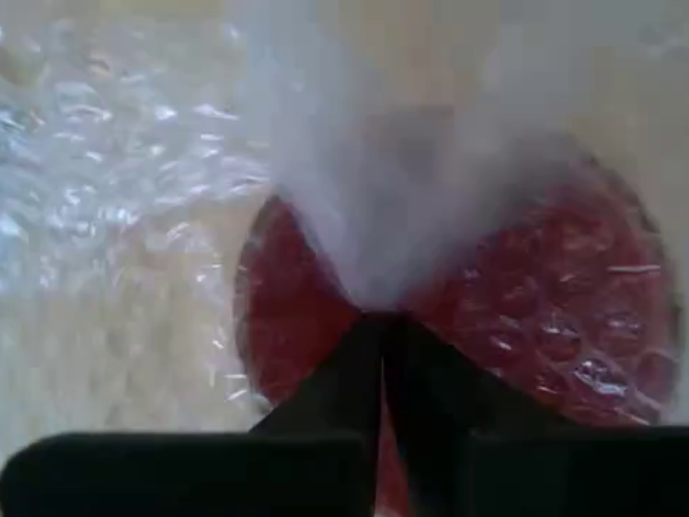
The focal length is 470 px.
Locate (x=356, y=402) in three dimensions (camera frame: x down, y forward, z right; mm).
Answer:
(20, 64, 2)

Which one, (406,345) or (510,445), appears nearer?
(510,445)

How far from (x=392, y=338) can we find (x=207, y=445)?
6.0 cm

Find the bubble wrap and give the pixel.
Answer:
[375,280]

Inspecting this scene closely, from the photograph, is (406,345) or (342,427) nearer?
(342,427)

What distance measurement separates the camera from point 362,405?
0.211ft

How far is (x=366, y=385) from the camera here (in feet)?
0.231

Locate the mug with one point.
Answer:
[569,316]

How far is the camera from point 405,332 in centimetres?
9.2

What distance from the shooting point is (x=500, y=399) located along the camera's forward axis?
6.6 cm

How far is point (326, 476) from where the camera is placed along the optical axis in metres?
0.034

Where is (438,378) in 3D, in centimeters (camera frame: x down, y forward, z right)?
(1.8, 7.2, 1.4)

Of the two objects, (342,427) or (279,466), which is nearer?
(279,466)

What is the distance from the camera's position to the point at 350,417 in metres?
0.061

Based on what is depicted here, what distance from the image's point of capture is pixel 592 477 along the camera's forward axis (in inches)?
1.38

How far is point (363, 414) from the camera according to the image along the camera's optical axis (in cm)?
6.2
